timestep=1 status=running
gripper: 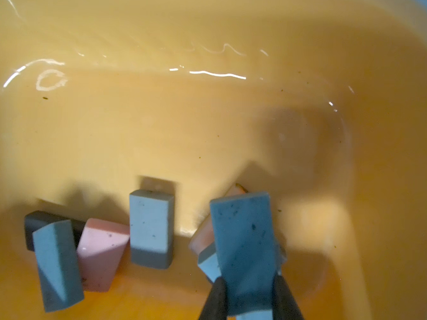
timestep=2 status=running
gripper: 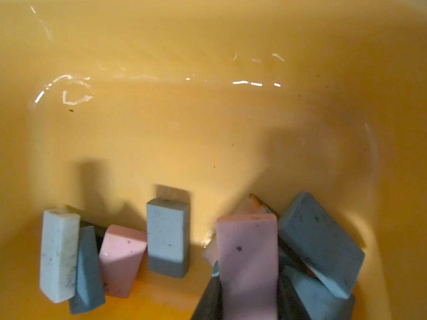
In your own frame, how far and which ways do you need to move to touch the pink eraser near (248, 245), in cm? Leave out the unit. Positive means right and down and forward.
[0.1, -2.2, 0.0]
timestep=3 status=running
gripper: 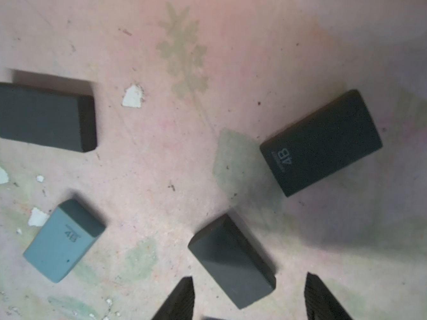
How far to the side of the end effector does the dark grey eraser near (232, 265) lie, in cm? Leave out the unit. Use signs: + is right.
-0.7
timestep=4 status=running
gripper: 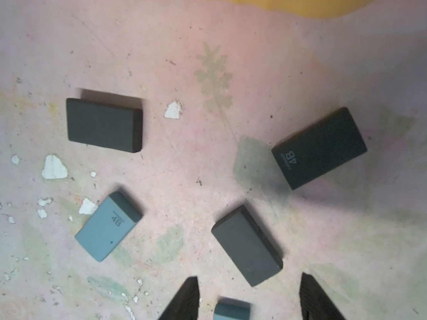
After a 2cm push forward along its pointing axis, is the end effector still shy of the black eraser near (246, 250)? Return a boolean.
true
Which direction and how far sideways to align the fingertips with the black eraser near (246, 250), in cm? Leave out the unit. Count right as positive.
0.1
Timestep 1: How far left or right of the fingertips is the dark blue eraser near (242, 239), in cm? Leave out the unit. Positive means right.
-0.1
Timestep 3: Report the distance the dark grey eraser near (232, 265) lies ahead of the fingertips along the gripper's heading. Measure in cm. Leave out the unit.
1.3
